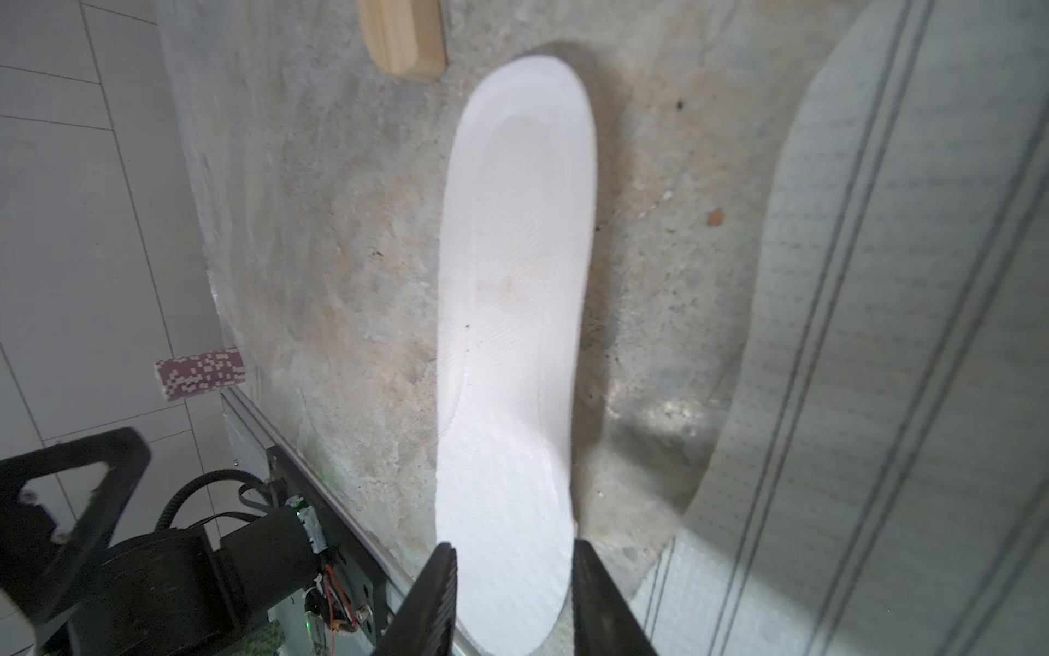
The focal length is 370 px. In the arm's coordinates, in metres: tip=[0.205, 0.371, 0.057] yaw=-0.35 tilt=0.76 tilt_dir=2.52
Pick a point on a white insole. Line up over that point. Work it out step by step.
White insole: at (522, 165)
Spot straight below the gripper: (590, 483)
Gap right in the image ≈ -0.026 m
Gap up in the image ≈ 0.094 m
Image right, in the arm's axes = (cos(yaw), sin(yaw)) = (cos(-0.35), sin(-0.35)) = (0.939, -0.343)
Image up, in the arm's axes = (-sin(yaw), cos(yaw)) = (0.343, 0.939)
Move = gap right · image right + gap up · image up = -0.026 · (0.939, -0.343) + 0.094 · (0.343, 0.939) = (0.008, 0.097) m
New position = tip + move = (0.205, 0.371) + (0.008, 0.097) = (0.213, 0.468) m
Length of the move = √(0.008² + 0.097²) = 0.097 m
Lined up already (within 0.02 m)? 0.097 ≥ 0.02, so no
